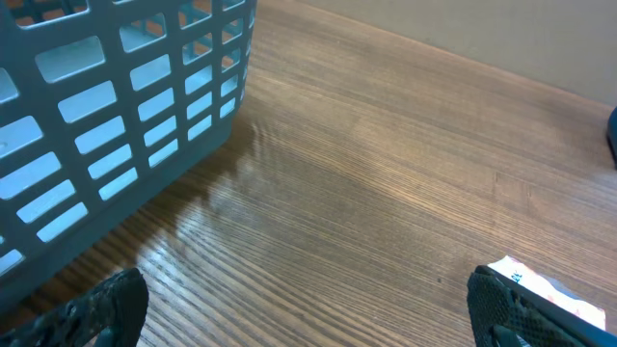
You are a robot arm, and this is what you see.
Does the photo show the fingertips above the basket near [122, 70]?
no
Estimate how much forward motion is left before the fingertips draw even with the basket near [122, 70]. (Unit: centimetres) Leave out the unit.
8.8
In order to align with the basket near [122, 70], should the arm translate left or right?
left
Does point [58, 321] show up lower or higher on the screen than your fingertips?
lower
